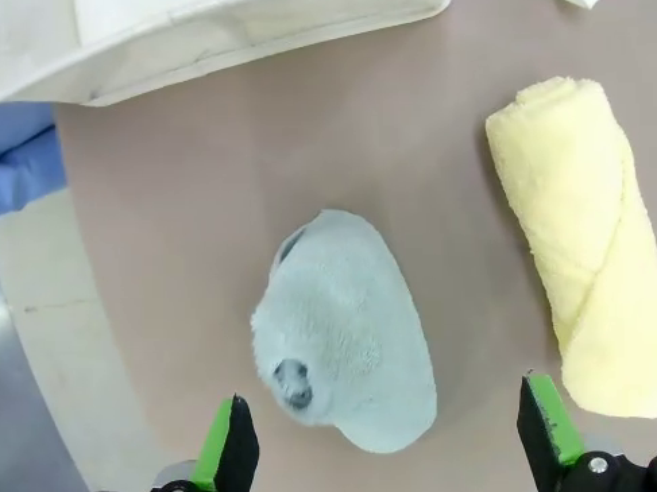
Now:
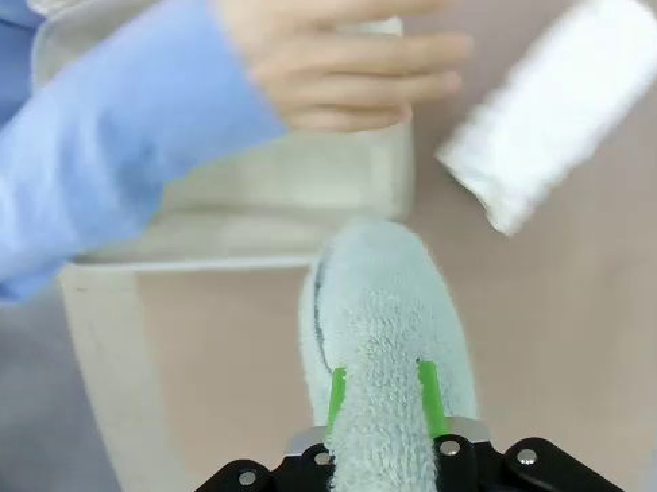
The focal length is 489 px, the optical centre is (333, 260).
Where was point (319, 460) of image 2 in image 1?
on the gripper
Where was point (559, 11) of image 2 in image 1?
out of view
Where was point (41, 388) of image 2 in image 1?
[9, 430]
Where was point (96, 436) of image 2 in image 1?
[75, 472]
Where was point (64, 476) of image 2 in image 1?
out of view
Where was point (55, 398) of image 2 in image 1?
[26, 437]
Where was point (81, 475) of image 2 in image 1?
out of view
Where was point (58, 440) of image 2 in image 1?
[37, 484]
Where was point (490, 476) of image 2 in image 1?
on the gripper
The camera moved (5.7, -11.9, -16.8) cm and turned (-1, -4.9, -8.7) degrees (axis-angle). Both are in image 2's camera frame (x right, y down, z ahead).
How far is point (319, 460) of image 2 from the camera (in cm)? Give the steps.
Same point in image 1: it moves with the camera, so can't triangulate
Depth by eye: about 10.6 cm
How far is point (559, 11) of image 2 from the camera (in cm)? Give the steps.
Same point in image 1: out of view, so can't triangulate
Depth by eye: about 36.4 cm
